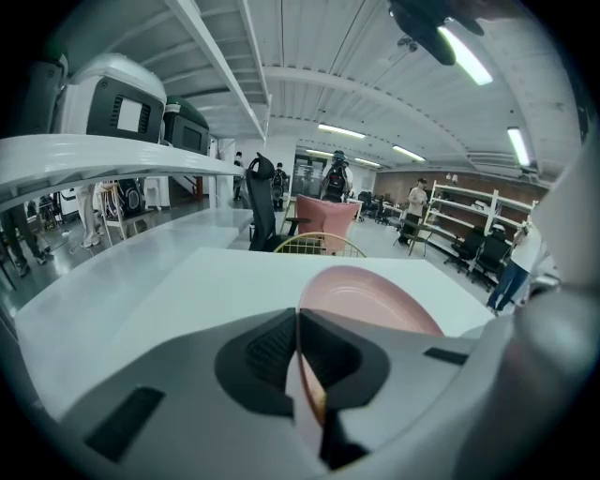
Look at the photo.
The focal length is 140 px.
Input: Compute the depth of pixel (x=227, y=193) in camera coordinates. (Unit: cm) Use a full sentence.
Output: The distance from the camera to pixel (x=227, y=193) is 158.8cm.
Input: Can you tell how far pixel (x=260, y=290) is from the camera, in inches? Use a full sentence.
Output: The camera sees pixel (x=260, y=290) at a depth of 10.0in.
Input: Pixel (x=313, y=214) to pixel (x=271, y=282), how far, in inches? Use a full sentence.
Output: Going straight from pixel (x=313, y=214) to pixel (x=271, y=282) covers 45.5in.
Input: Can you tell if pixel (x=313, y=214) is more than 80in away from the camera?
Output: no
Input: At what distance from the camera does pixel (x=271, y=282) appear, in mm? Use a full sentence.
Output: From the lens, pixel (x=271, y=282) is about 277mm away.
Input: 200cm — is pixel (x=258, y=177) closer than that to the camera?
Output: yes
